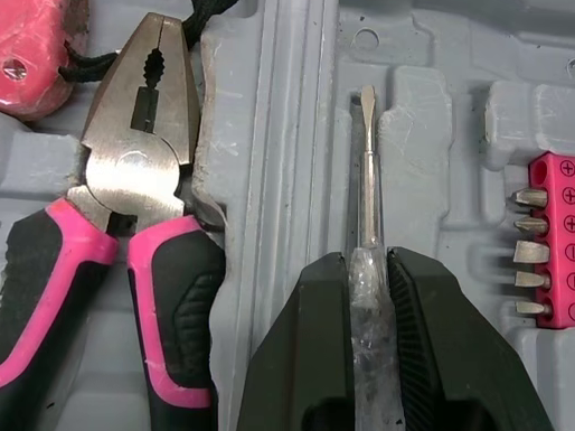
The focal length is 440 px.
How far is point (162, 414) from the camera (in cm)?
9.5
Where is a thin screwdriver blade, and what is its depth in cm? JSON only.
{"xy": [528, 252], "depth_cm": 11.5}
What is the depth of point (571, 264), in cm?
11.3
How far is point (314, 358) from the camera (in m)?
0.065
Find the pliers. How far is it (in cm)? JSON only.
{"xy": [142, 120], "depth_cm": 11.0}
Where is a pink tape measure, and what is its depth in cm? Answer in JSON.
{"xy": [34, 0], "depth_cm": 10.6}
